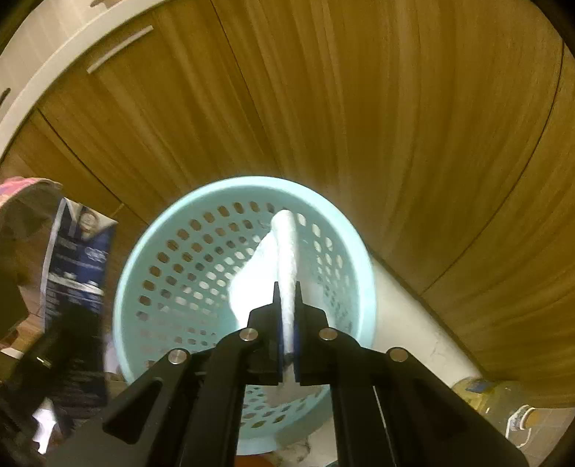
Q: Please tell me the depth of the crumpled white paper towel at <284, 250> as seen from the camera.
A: Around 5.0in.
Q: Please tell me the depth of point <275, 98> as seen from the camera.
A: Around 19.2in.
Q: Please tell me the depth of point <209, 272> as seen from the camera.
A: Around 12.9in.
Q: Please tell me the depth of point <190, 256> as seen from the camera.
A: Around 11.6in.
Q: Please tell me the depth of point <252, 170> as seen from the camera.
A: Around 24.7in.
